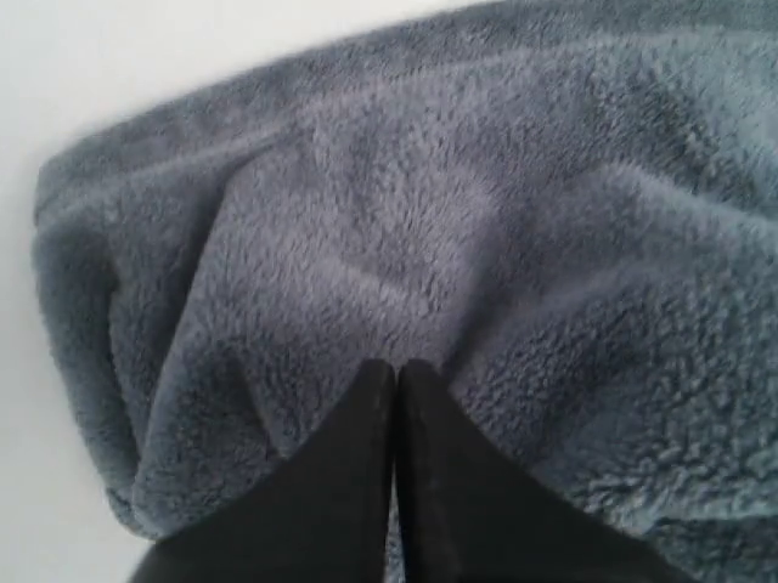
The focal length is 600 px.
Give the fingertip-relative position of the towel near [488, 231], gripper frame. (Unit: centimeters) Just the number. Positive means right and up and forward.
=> [3.0, 1.9, 7.6]
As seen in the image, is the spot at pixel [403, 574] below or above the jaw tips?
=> below
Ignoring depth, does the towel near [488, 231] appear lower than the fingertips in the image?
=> no
